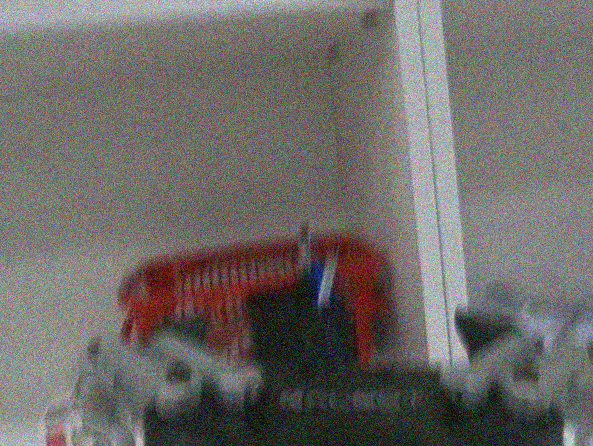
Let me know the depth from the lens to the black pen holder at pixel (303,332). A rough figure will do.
15 in

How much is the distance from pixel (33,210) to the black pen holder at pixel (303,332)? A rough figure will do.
15 in

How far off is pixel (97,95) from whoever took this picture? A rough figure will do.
23 in

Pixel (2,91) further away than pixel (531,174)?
No

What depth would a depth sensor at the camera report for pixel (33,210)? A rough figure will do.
23 in

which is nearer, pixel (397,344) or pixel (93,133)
Pixel (397,344)

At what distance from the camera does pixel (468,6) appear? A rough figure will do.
17 in

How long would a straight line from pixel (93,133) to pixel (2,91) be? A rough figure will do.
4 in

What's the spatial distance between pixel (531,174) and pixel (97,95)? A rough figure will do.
22 in

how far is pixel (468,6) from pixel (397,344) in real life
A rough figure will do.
12 in

